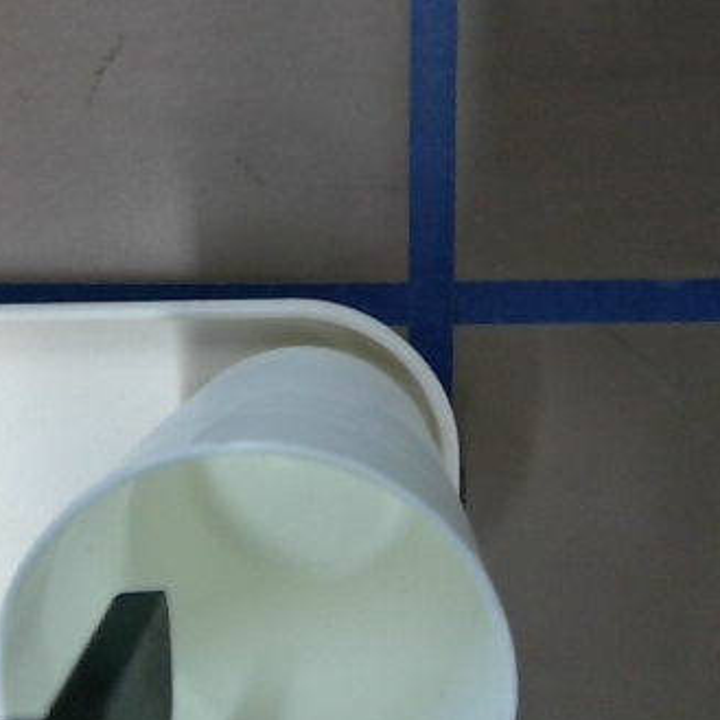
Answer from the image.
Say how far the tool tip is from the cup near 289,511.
3.2 inches
